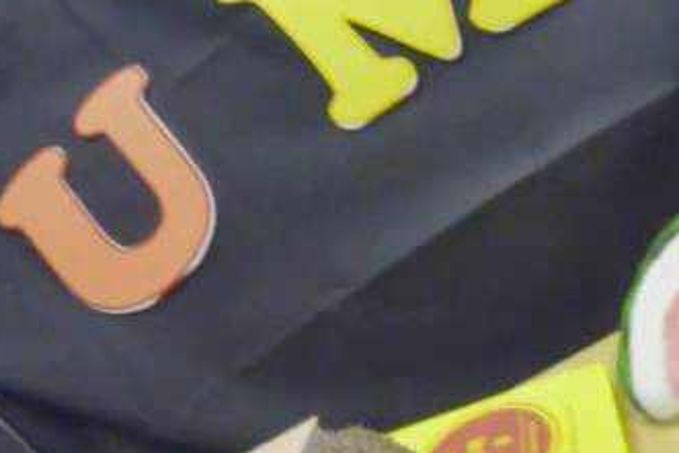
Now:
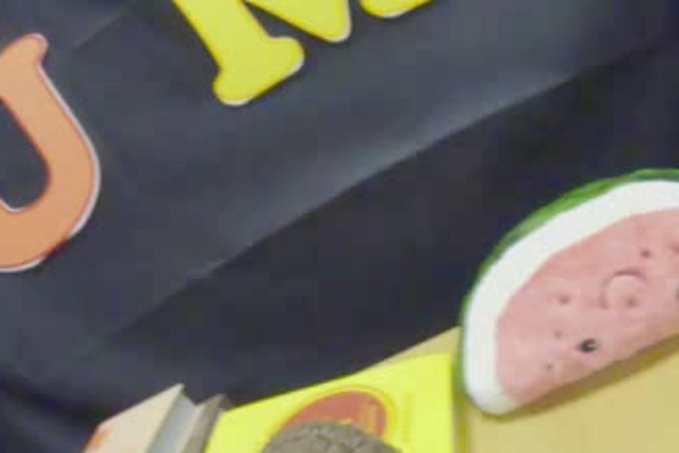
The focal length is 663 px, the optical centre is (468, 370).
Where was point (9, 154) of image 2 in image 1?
[116, 191]
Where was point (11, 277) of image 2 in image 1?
[125, 319]
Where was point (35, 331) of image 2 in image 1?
[154, 373]
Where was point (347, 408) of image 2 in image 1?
[504, 426]
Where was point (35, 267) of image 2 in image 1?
[151, 307]
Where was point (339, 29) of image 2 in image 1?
[451, 46]
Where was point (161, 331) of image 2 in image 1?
[287, 366]
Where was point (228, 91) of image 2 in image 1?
[344, 115]
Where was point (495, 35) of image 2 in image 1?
[607, 44]
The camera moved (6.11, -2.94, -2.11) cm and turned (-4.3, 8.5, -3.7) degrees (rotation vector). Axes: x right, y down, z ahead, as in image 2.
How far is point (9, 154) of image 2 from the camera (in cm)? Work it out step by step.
Match in image 1: (116, 191)
Lens distortion: too large to triangulate
Depth by eye ≈ 69.1 cm
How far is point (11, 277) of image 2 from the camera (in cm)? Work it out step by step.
Match in image 1: (125, 319)
Lens distortion: too large to triangulate
Depth by eye ≈ 78.4 cm
